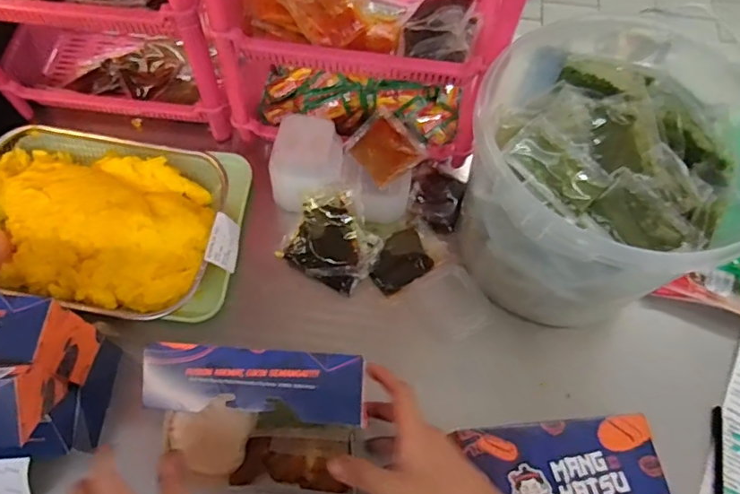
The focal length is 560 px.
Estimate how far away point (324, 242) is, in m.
0.618
